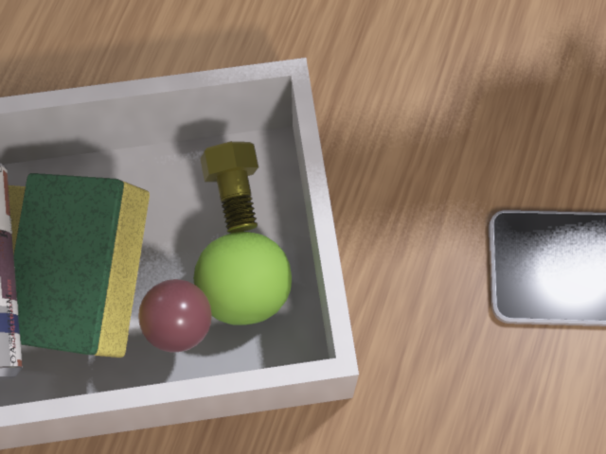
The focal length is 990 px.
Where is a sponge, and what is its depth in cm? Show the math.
Location: (78, 262)
Endpoints: (62, 350), (89, 177)
Size in the image = sqrt((89 - 62)^2 + (350 - 177)^2) = 175 px
Physical size: about 9.9 cm
Depth = focal length * physical size / size in the image = 990 * 9.9 / 175 = 56.0 cm
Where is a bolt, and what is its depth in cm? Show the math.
Location: (233, 181)
Endpoints: (225, 143), (243, 231)
Size in the image = sqrt((243 - 225)^2 + (231 - 143)^2) = 90 px
Physical size: about 5.4 cm
Depth = focal length * physical size / size in the image = 990 * 5.4 / 90 = 59.4 cm
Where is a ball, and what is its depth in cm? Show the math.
Location: (174, 315)
Endpoints: (142, 332), (207, 299)
Size in the image = sqrt((207 - 142)^2 + (332 - 299)^2) = 73 px
Physical size: about 4.2 cm
Depth = focal length * physical size / size in the image = 990 * 4.2 / 73 = 57.0 cm
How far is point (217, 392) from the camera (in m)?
0.544
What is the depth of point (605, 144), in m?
0.676
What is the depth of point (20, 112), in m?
0.604
